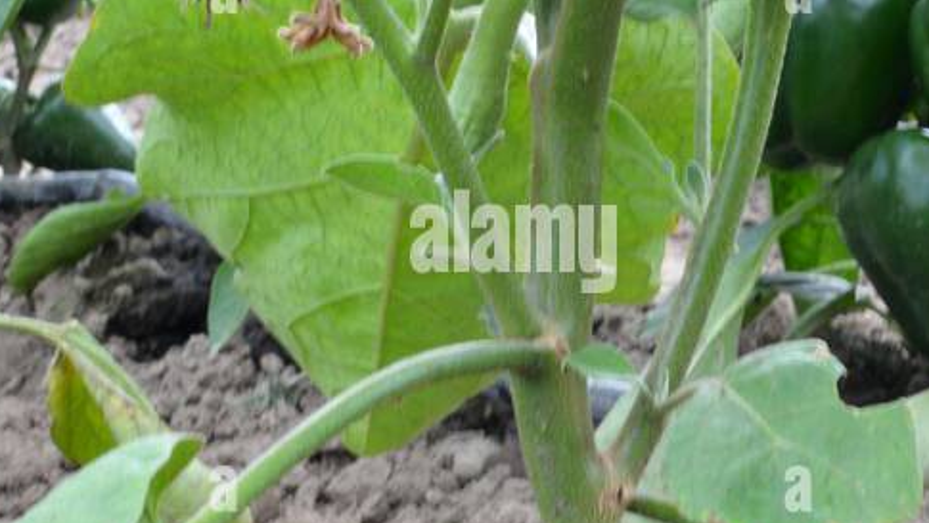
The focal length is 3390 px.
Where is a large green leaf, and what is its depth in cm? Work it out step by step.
Position in the image: (315, 211)
Endpoints: (66, 87), (663, 242)
Apparent size = √((663 - 66)² + (242 - 87)²) = 617 px
Real size ≈ 16.7 cm
Depth = focal length · real size / apparent size = 3390 · 16.7 / 617 = 91.8 cm
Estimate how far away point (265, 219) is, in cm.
92.5
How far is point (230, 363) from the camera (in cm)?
140.8
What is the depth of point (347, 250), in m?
0.909
